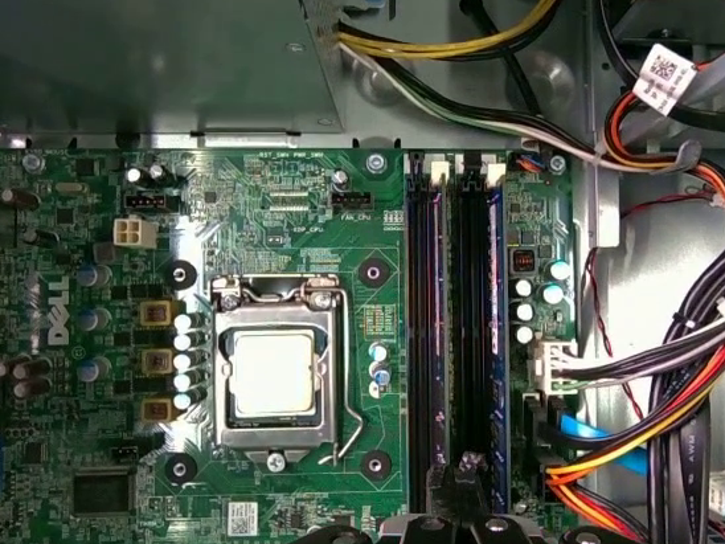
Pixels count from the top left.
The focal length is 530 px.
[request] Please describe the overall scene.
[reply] The photo looks down into an open computer case containing a green circuit board. A processor sits in a metal frame near the middle, with tall memory slots to its right and bundles of colored cables along the right side. Part of a dark gripper is visible at the bottom edge.
[request] I'm about to grab the processor socket near (271,375). How wide is it?
[reply] Probably around 4.6 cm.
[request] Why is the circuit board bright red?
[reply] It is green, not red.
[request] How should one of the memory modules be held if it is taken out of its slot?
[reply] It should be held by its edges, without touching the metal contacts.
